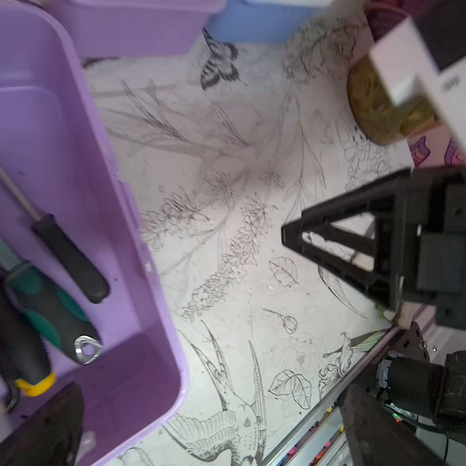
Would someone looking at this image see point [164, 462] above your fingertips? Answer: no
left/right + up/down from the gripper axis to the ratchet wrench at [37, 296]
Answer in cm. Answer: 12.9 centimeters to the left, then 3.6 centimeters down
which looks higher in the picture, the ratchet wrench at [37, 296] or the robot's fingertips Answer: the ratchet wrench at [37, 296]
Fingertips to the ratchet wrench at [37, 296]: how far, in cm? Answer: around 16.9 centimeters
